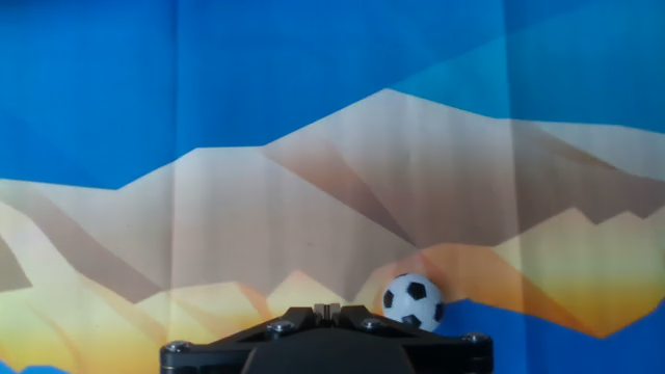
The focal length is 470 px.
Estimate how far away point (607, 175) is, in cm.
30.1
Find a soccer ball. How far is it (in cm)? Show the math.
Position in the image: (414, 306)
Endpoints: (386, 290), (443, 309)
Size in pixels = √((443 - 386)² + (309 - 290)²) = 60 px
Real size ≈ 3.3 cm
Depth = focal length × real size / size in pixels = 470 × 3.3 / 60 = 25.9 cm
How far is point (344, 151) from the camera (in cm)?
30.2
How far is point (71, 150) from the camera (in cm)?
30.2
